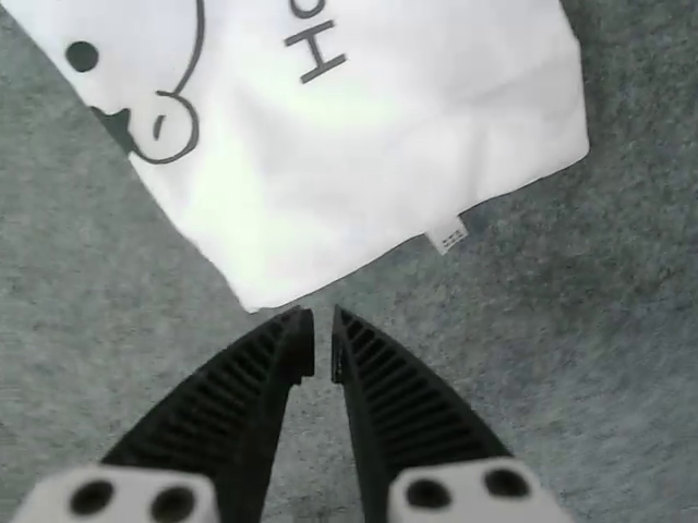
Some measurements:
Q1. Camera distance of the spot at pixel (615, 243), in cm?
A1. 21.2 cm

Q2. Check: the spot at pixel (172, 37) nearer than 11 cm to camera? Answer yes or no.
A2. no

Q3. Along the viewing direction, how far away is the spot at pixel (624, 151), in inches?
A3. 7.8 in

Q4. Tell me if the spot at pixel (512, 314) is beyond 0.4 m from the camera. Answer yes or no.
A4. no

